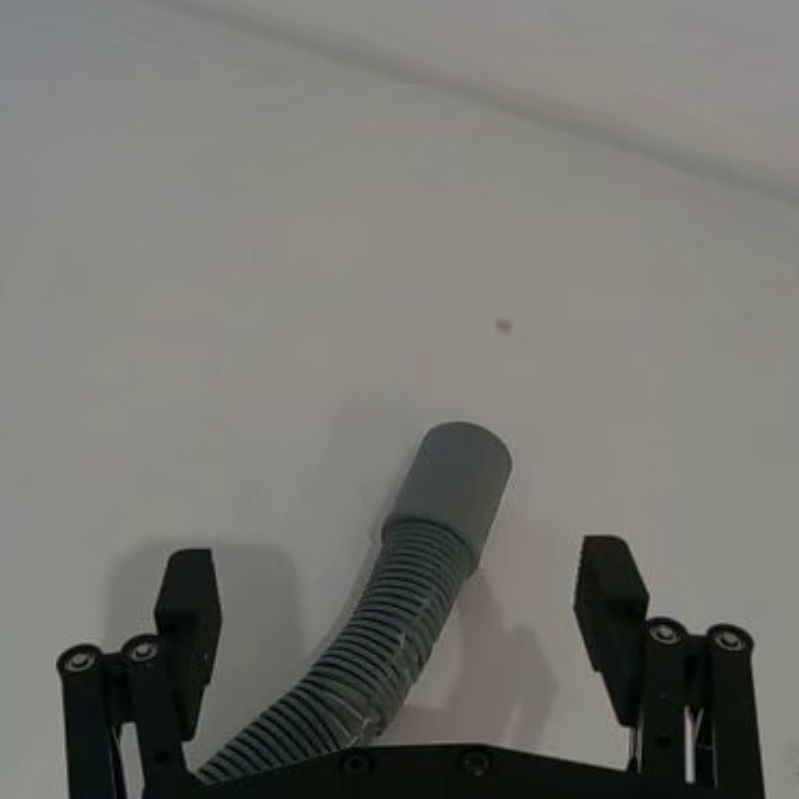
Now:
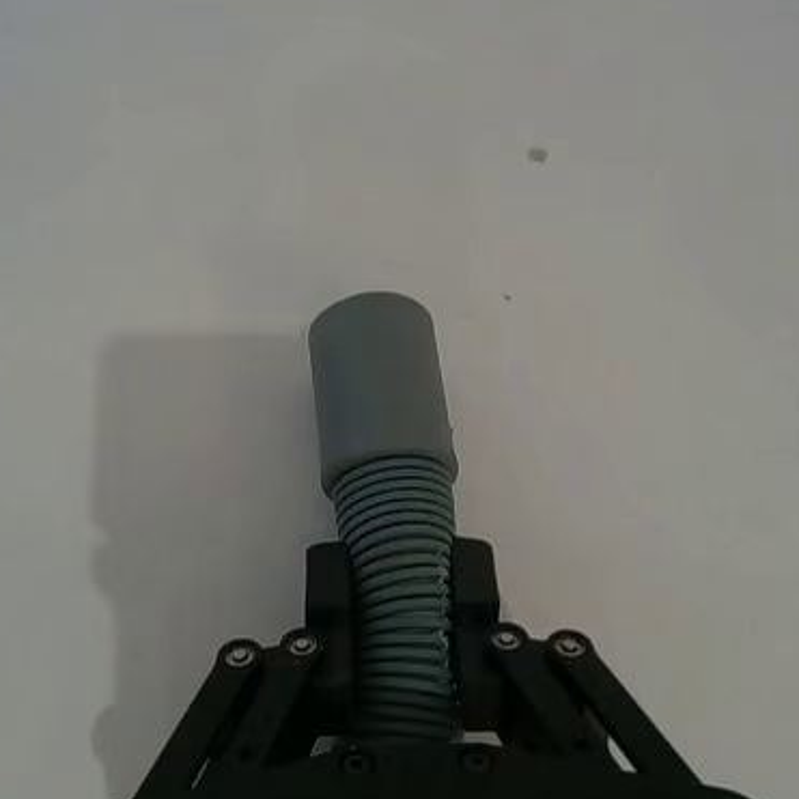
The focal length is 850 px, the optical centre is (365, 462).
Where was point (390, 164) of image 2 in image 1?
[386, 325]
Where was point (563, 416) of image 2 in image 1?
[513, 510]
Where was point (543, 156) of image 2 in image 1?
[509, 326]
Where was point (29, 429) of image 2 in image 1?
[107, 502]
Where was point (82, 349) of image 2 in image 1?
[150, 448]
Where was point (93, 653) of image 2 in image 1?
hidden
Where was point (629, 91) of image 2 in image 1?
[571, 278]
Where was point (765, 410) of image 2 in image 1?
[672, 511]
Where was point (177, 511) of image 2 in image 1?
[215, 565]
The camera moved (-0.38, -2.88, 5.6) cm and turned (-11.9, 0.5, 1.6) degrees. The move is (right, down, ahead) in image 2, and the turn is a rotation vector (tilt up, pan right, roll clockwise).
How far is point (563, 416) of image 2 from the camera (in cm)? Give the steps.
Same point in image 1: (513, 510)
Lens distortion: small
Corrected for the turn = (513, 510) rotated by (11.9, -0.5, -1.6) degrees = (506, 328)
Disparity in y = 328 - 416 = -88 px
Pixels from centre = 328 - 462 = -134 px
Depth = (focal length · move down - pixels from centre · move ahead) / disparity = (850 · (-2.88) - (-134) · 5.6) / (-88) = (-2448 - (-750.4)) / (-88) = -1697.6 / (-88) = 19.3 cm
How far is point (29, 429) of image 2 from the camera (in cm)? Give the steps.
Same point in image 1: (107, 502)
Lens distortion: small
Corrected for the turn = (107, 502) rotated by (11.9, -0.5, -1.6) degrees = (95, 332)
Disparity in y = 332 - 429 = -97 px
Pixels from centre = 332 - 462 = -130 px
Depth = (focal length · move down - pixels from centre · move ahead) / disparity = (850 · (-2.88) - (-130) · 5.6) / (-97) = (-2448 - (-728)) / (-97) = -1720 / (-97) = 17.7 cm
